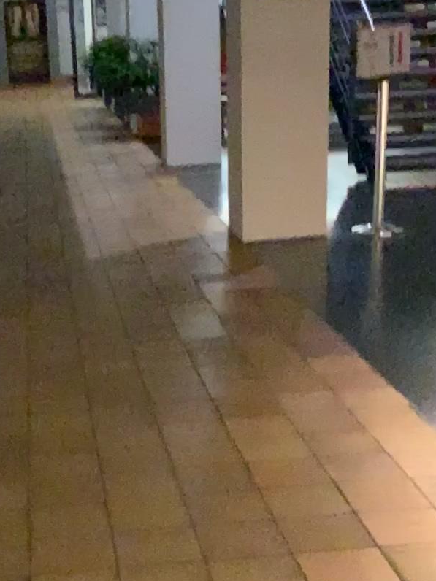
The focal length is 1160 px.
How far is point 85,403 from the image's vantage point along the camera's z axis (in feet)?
15.6

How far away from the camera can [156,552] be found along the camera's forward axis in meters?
3.38

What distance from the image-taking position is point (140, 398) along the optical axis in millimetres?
4806

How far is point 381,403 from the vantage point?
15.2 ft
